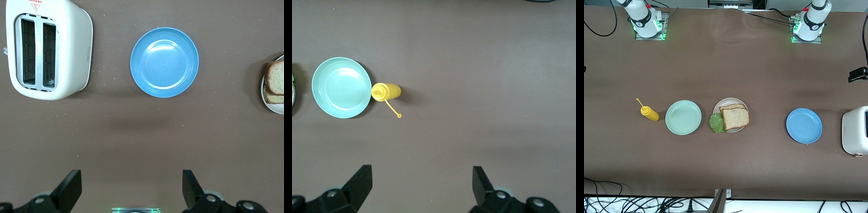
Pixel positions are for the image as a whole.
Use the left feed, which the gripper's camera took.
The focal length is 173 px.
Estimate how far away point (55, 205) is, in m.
0.108
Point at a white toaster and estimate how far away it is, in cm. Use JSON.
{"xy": [48, 48], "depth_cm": 37.3}
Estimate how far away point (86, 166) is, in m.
0.616
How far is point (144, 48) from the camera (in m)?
0.496
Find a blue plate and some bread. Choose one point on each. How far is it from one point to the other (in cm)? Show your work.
Blue plate: pixel (164, 62), depth ≈ 51.2 cm
Bread: pixel (276, 80), depth ≈ 49.2 cm
Difference across the image ≈ 32.6 cm
Depth difference = 51.2 - 49.2 = 2.0 cm
Straight-line distance = √(difference across the image² + depth difference²) = √(32.6² + 2.0²) = 32.7 cm
